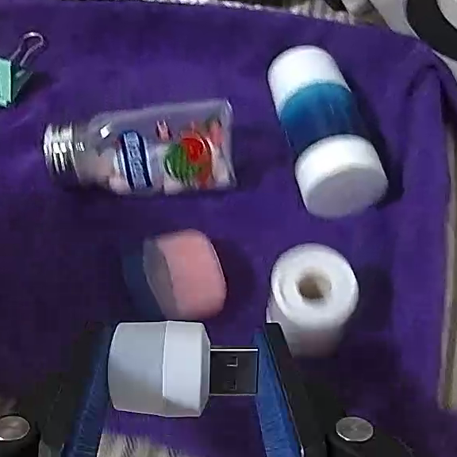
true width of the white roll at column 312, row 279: 3 centimetres
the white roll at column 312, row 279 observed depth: 16 centimetres
